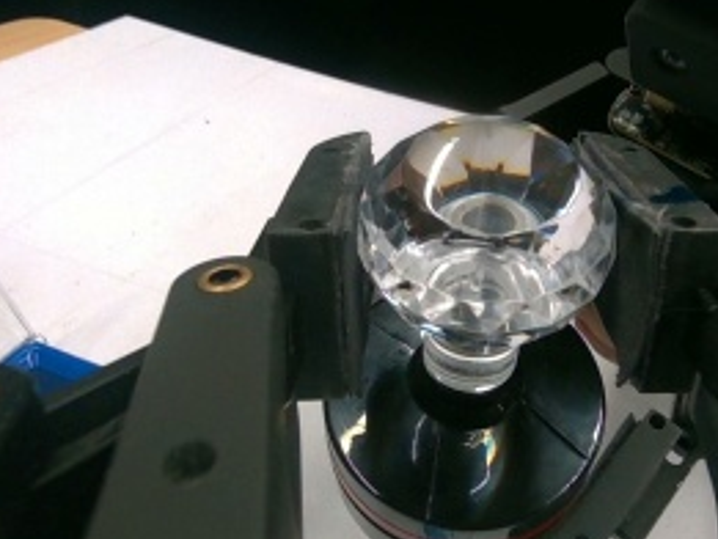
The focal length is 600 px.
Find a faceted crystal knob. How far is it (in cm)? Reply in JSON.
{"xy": [485, 240], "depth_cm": 8.3}
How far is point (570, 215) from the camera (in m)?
0.086
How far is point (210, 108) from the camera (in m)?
0.428
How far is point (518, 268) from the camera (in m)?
0.082
